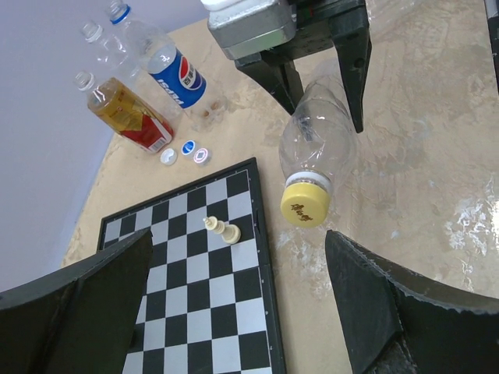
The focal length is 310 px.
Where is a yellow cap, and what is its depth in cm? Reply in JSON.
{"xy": [306, 202], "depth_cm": 18.5}
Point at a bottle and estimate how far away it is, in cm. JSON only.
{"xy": [113, 103], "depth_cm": 48.2}
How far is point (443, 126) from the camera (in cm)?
35.4
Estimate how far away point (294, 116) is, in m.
0.24
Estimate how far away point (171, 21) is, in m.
0.78
